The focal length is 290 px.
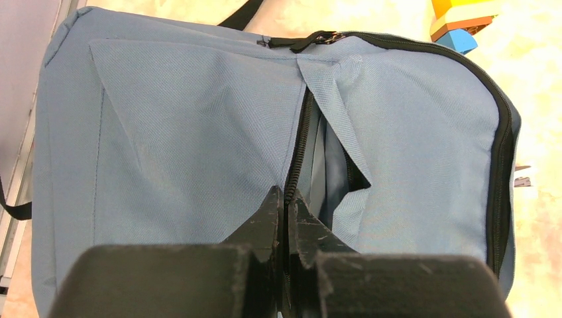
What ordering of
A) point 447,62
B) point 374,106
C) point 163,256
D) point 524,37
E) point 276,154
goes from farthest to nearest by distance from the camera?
point 524,37 > point 447,62 > point 374,106 > point 276,154 > point 163,256

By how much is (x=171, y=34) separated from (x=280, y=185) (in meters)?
0.13

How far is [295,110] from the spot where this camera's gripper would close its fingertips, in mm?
51

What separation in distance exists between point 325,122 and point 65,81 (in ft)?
0.59

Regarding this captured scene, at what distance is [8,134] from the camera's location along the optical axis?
30.8 cm

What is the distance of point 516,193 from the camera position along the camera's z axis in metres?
0.37

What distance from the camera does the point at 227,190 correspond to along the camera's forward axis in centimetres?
17.7

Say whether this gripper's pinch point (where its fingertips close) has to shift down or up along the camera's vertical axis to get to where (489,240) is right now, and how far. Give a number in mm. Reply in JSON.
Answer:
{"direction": "down", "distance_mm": 59}

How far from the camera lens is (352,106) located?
0.700 feet

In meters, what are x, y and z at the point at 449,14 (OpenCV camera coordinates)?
(0.202, -0.179, 0.351)

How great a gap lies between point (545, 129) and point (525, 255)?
173mm

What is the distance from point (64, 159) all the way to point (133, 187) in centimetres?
5.3

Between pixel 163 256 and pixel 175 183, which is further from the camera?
pixel 175 183

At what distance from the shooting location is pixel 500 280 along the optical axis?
264 mm

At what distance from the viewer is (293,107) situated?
0.17 m

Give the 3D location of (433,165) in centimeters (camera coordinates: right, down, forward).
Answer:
(13.2, 0.6, 25.4)

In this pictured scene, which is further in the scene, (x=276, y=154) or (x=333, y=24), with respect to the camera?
(x=333, y=24)

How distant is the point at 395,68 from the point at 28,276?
419mm

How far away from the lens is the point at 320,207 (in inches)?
7.78

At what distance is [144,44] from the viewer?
0.607 feet

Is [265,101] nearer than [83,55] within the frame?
Yes

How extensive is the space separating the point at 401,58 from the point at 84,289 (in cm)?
25.5

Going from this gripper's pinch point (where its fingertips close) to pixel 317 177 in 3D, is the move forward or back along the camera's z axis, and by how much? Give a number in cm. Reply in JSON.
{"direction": "forward", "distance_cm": 4.5}

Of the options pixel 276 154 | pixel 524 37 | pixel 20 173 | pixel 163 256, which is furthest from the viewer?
pixel 524 37

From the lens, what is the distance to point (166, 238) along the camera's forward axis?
7.21 inches

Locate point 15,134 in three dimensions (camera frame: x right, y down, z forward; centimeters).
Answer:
(-30.0, -2.7, 31.4)

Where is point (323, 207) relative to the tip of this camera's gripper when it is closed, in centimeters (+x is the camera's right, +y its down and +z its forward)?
(2.7, 1.5, 5.2)
